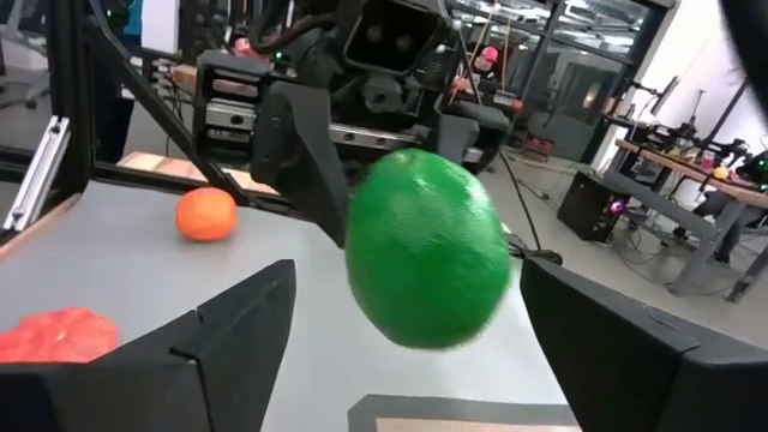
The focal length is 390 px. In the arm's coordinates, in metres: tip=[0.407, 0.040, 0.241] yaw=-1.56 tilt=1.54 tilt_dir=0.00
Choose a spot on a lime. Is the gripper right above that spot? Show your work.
Lime: at (427, 245)
Spot straight below the gripper: (415, 292)
Gap right in the picture ≈ 0.001 m
Gap up in the picture ≈ 0.008 m
Picture right, in the arm's axes = (cos(yaw), sin(yaw)) = (cos(-1.56), sin(-1.56)) = (0.011, -1.000)
Picture up, in the arm's axes = (-sin(yaw), cos(yaw)) = (1.000, 0.011)
Move = gap right * picture right + gap up * picture up = 0.001 * (0.011, -1.000) + 0.008 * (1.000, 0.011) = (0.008, -0.001) m
Target = tip + move = (0.407, 0.040) + (0.008, -0.001) = (0.415, 0.039) m
Distance to move = sqrt(0.008^2 + (-0.001)^2) = 0.008 m
Lined up (within 0.02 m)? 0.008 < 0.02, so yes
